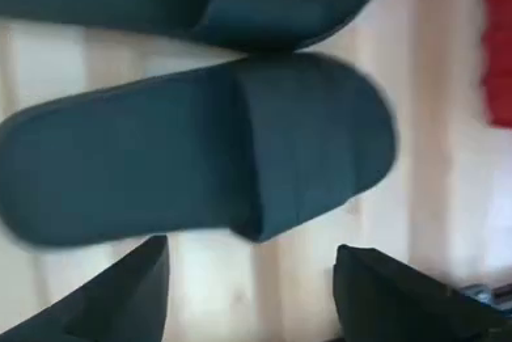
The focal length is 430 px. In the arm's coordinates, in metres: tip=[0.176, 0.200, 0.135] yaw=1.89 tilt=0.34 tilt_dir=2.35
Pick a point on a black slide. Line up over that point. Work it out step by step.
Black slide: pixel (238, 144)
Going straight down, the gripper lands at: (158, 164)
Offset right in the picture ≈ 0.039 m
Offset up in the picture ≈ 0.011 m
Picture right, in the arm's axes = (cos(yaw), sin(yaw)) = (cos(1.89), sin(1.89)) = (-0.314, 0.949)
Picture up, in the arm's axes = (-sin(yaw), cos(yaw)) = (-0.949, -0.314)
Move = offset right × picture right + offset up × picture up = 0.039 × (-0.314, 0.949) + 0.011 × (-0.949, -0.314) = (-0.023, 0.034) m
Target = tip + move = (0.176, 0.200) + (-0.023, 0.034) = (0.153, 0.234) m
Distance to move = √((-0.023)² + 0.034²) = 0.041 m
Lined up to begin with (within 0.02 m)? 0.041 ≥ 0.02, so no
